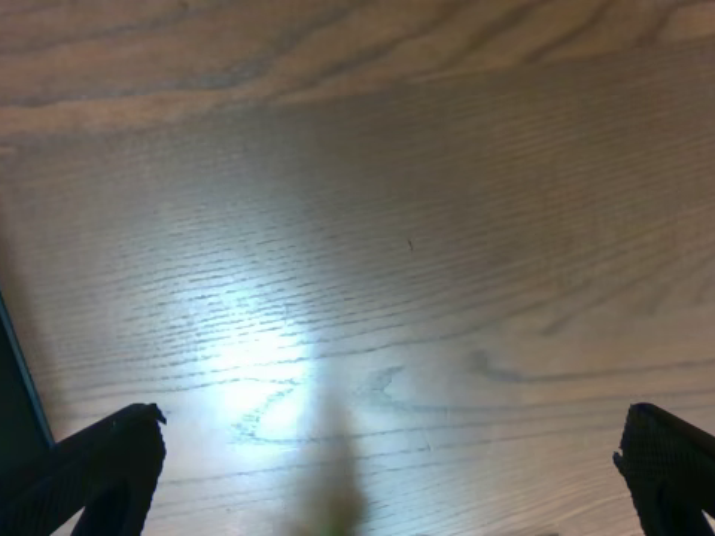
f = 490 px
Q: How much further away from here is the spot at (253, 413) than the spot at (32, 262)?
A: 0.047 meters
